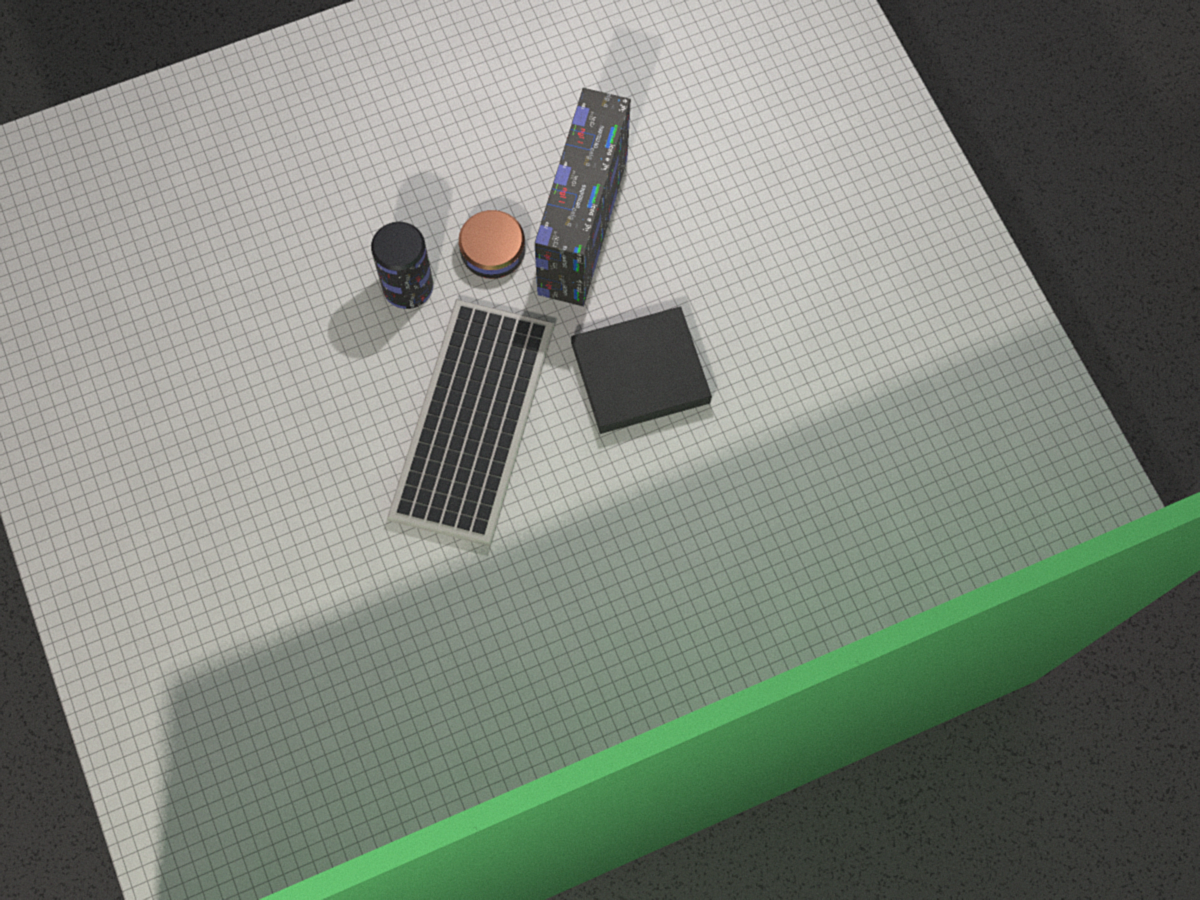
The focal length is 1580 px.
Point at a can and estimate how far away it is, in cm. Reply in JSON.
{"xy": [402, 264], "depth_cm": 190.1}
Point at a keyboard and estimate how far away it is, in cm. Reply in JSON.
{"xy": [471, 423], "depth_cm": 195.1}
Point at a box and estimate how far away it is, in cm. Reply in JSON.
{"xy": [640, 370], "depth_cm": 196.2}
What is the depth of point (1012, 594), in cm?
137.4
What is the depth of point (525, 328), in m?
1.99
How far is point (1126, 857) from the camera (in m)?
2.56
